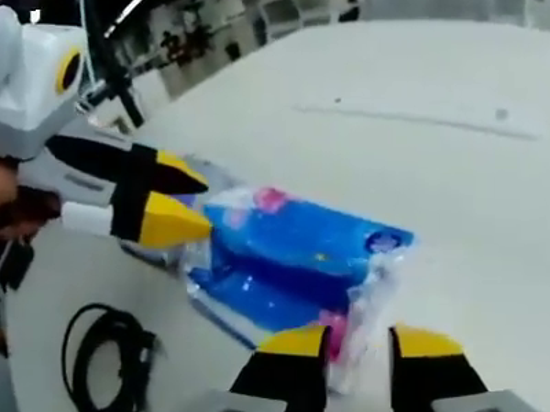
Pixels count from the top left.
closest to lens, the point at <234, 368> or the point at <194, 253>:
point at <234, 368>
point-to-point distance the point at <362, 337>–the point at <417, 154> (millimeters):
165
greater camera distance (the point at <215, 289>, the point at <417, 154>):
point at <417, 154>
distance from camera to the point at <275, 10> (millimeters):
2383
the point at <362, 337> z-depth (millimeters):
129
the point at <329, 21> camera depth (millimeters):
2073
3D distance between the point at <275, 10> and the point at <194, 253> (millimeters):
2900
